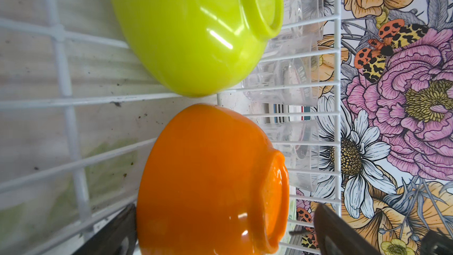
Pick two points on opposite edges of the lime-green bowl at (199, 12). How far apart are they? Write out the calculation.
Real size ≈ 8.6 cm
Edge pixels: (121, 28), (280, 28)
Size in pixels = 280 - 121 = 159 px
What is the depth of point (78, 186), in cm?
9.5
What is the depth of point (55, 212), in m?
0.088
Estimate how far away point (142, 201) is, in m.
0.088
